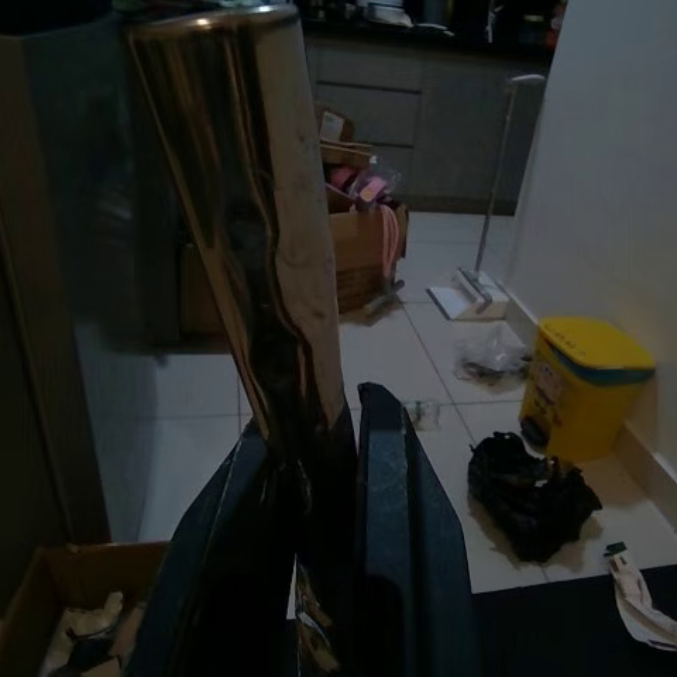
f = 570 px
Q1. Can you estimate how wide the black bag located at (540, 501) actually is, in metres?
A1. 0.239 m

